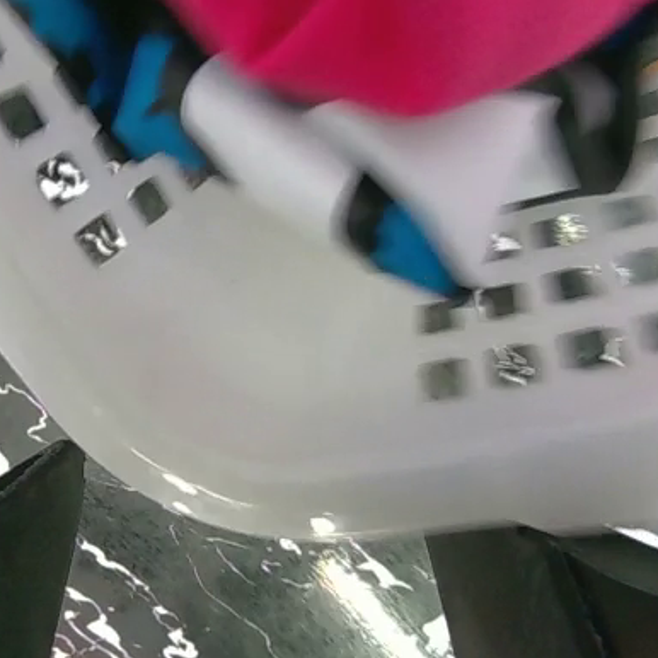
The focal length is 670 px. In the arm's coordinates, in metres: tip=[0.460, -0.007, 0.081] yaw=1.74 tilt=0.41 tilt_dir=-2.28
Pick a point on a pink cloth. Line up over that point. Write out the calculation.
Pink cloth: pixel (408, 33)
Spot straight below the gripper: (308, 316)
Error right in the picture ≈ 0.029 m
Error up in the picture ≈ 0.088 m
Picture right, in the arm's axes = (cos(yaw), sin(yaw)) = (cos(1.74), sin(1.74)) = (-0.168, 0.986)
Picture up, in the arm's axes = (-sin(yaw), cos(yaw)) = (-0.986, -0.168)
Move = error right × picture right + error up × picture up = 0.029 × (-0.168, 0.986) + 0.088 × (-0.986, -0.168) = (-0.092, 0.014) m
New position = tip + move = (0.460, -0.007) + (-0.092, 0.014) = (0.368, 0.007) m
Distance to move = √((-0.092)² + 0.014²) = 0.093 m
Lined up before moving (within 0.02 m)? 0.093 ≥ 0.02, so no
